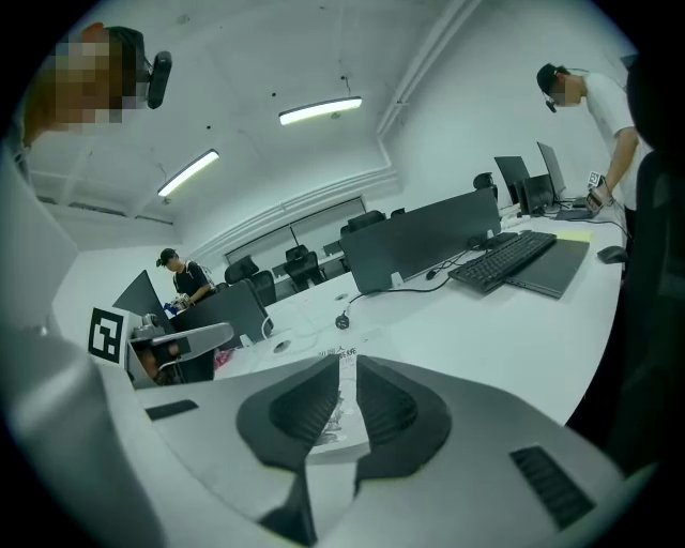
<question>Estimate how far from the lens the spot at [443, 156] is.</question>
<answer>about 1.96 m</answer>
<question>Any idea how far the spot at [404, 136] is from the spot at [397, 338]?</question>
<answer>about 3.73 m</answer>
<question>the depth at the spot at [247, 304]?</question>
<answer>about 0.56 m</answer>
<question>Work out which of the spot at [397, 338] and the spot at [269, 207] is closer to the camera.</question>
<answer>the spot at [397, 338]</answer>
